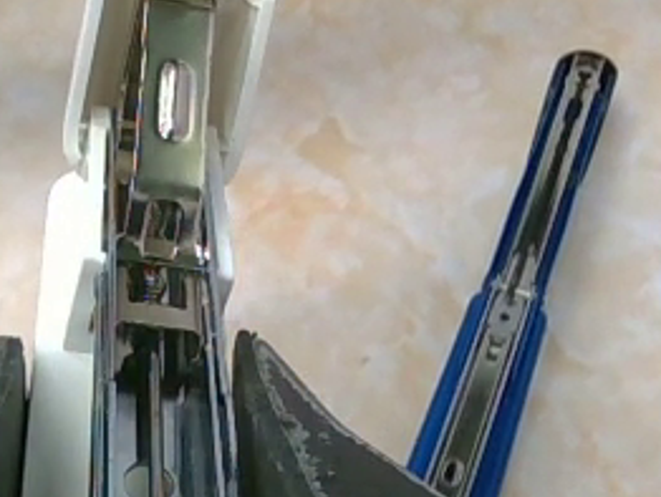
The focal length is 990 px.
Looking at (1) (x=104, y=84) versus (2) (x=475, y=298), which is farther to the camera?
(2) (x=475, y=298)

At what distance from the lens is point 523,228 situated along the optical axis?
43.4 centimetres

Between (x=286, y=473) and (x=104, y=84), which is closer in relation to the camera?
(x=286, y=473)

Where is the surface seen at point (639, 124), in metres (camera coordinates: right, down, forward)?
(0.145, -0.059, 0.499)

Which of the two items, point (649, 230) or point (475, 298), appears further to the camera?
point (649, 230)

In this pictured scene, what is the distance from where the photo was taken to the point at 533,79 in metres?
0.519

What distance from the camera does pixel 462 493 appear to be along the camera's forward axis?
1.190 feet

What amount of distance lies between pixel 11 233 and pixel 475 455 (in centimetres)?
24.1

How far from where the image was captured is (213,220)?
140mm

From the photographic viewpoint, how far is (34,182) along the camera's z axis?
0.484 metres

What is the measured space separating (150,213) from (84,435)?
0.105 feet

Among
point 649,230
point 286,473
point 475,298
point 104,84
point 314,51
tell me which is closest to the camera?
point 286,473

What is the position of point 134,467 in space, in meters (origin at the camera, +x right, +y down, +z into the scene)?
(-0.023, 0.026, 0.113)

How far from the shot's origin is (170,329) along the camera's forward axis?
12.8 cm

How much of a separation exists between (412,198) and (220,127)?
1.050 ft

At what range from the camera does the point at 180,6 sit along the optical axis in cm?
14.9

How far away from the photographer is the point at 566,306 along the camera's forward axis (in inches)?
17.28

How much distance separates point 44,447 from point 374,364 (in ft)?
0.996

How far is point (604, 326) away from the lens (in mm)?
433

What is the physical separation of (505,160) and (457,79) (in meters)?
0.057

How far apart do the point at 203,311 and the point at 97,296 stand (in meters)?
0.014

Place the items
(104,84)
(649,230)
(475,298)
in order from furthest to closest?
(649,230)
(475,298)
(104,84)

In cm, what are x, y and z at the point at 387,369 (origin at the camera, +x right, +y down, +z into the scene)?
(2.2, 5.0, 42.2)
